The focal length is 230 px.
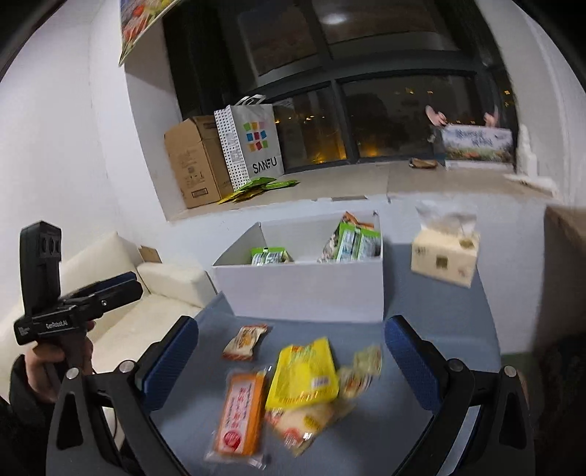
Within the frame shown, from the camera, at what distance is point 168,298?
1.085 meters

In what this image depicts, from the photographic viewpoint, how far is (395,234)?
517mm

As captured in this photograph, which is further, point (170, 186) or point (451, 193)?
point (170, 186)

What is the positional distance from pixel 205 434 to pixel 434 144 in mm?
1063

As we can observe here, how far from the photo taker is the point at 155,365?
0.066 metres

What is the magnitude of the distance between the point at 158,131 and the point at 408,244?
109.9 centimetres

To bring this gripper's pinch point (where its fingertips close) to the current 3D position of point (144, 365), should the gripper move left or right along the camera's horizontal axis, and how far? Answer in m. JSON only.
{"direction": "left", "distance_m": 0.055}

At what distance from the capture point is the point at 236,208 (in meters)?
0.717

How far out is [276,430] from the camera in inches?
8.14

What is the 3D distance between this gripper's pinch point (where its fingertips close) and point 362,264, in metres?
0.183

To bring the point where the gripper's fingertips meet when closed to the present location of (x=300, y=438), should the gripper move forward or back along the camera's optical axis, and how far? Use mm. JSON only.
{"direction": "forward", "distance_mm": 57}

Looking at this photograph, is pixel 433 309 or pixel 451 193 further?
pixel 451 193

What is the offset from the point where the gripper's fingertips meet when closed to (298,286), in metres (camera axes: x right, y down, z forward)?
(0.013, 0.013, 0.207)

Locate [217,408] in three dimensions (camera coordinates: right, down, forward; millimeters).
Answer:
(-101, 219, 251)

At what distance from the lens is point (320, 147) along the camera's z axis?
1.023 m

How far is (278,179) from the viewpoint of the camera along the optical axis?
1020 millimetres

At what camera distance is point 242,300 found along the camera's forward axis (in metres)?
0.399

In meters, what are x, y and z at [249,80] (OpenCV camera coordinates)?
(-0.258, -1.147, 1.152)

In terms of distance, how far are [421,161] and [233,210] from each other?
0.664 m

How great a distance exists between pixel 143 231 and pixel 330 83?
1246 millimetres

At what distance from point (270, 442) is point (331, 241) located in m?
0.361

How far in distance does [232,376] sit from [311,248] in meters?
0.335

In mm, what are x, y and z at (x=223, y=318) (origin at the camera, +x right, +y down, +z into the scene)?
(-134, 133, 435)

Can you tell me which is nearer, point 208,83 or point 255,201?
point 255,201

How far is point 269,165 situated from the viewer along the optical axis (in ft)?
3.385

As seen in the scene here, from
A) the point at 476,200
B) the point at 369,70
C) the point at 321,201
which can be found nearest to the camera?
the point at 476,200

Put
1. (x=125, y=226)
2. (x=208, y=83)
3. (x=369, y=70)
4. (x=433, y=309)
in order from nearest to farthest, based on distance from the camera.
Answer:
(x=433, y=309)
(x=369, y=70)
(x=208, y=83)
(x=125, y=226)
